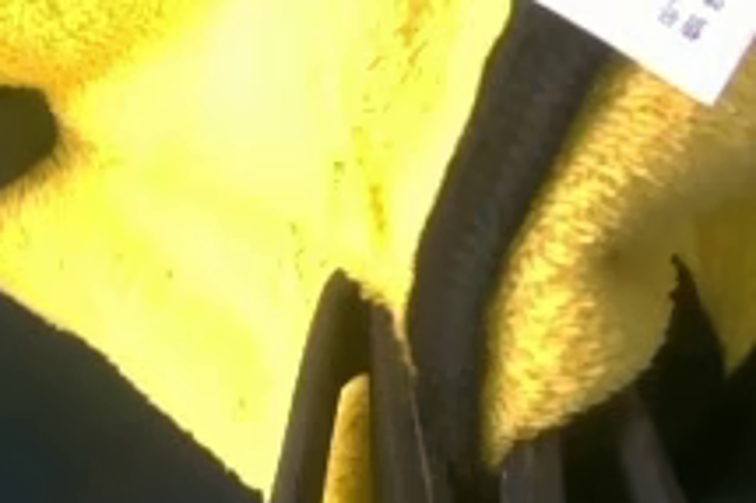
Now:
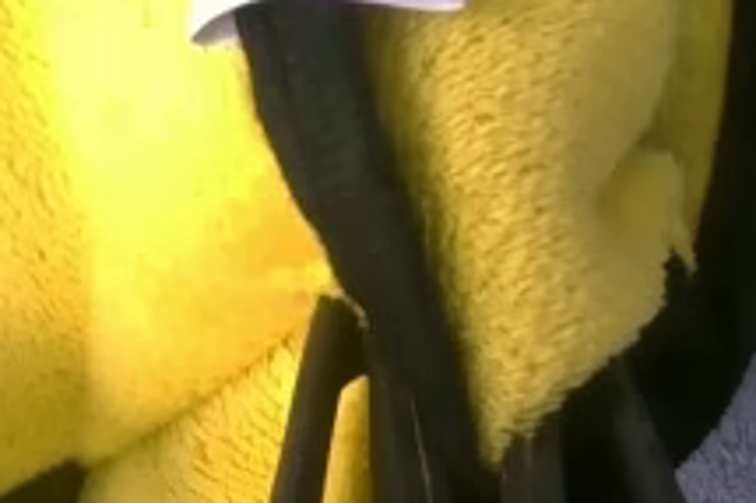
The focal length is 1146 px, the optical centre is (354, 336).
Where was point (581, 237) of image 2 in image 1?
moved
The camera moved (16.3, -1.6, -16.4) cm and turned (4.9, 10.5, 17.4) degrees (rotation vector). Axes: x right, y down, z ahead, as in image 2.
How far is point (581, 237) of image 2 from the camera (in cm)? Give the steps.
Match in image 1: it moved, so can't triangulate
Estimated depth ≈ 8.7 cm
